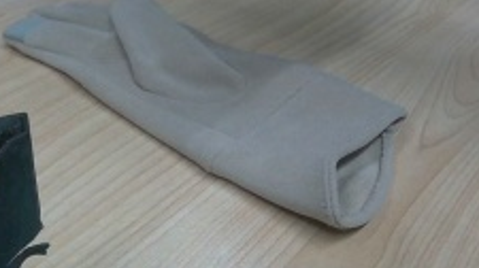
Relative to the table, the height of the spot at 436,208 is 0.0 inches.
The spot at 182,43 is 0.7 inches above the table.
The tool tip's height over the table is 2.3 inches.
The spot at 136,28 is 0.9 inches above the table.
